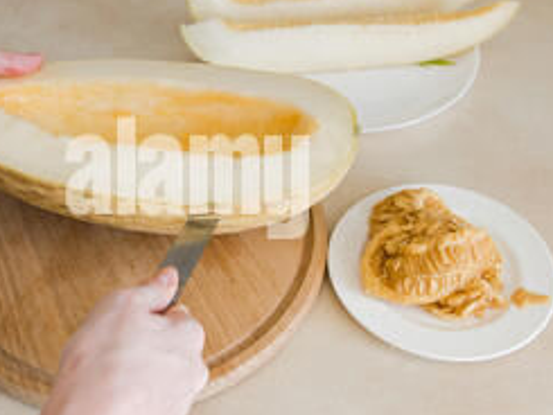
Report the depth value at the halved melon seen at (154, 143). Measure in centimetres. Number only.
65.8
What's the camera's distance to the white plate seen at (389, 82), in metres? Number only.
0.796
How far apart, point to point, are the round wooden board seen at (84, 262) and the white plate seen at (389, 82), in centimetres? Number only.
32.6
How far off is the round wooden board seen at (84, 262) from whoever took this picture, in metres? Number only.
0.673
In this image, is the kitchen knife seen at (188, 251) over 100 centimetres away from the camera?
No.
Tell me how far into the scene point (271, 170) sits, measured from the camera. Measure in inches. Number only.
24.0
